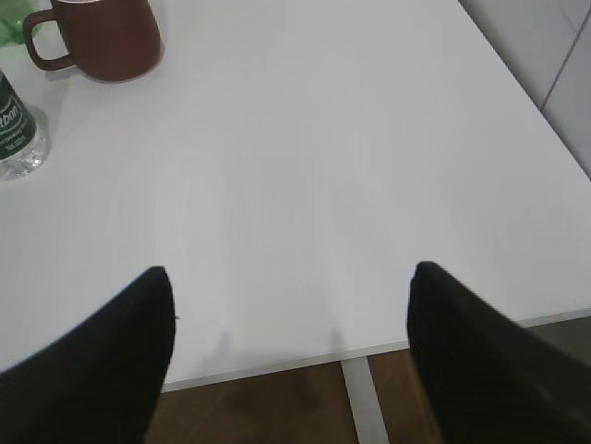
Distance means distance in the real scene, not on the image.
Can you estimate how far the spot at pixel (534, 78) is from the spot at pixel (166, 413)?
372 mm
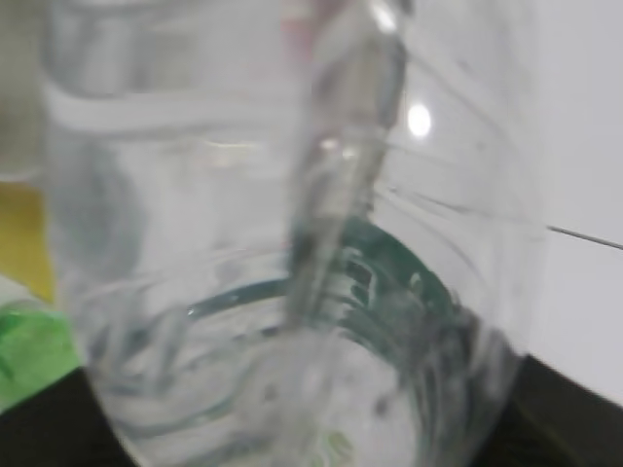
Can you estimate how far the spot at pixel (39, 427) is from the spot at pixel (480, 369)?
67 mm
